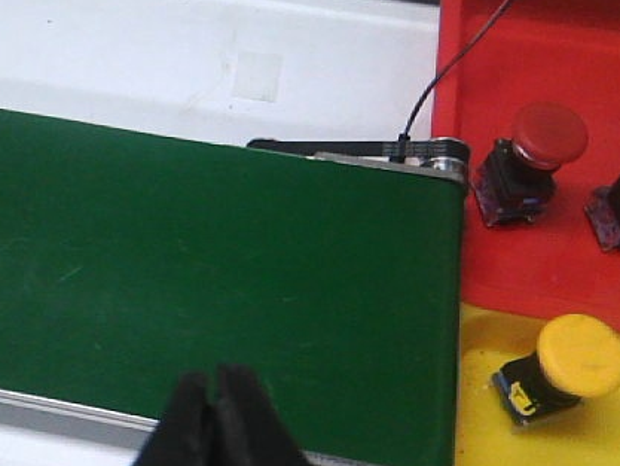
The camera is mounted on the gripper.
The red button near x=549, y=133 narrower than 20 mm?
nope
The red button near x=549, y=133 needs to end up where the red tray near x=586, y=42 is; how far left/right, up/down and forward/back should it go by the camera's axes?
right by 83 mm, then up by 77 mm, then forward by 126 mm
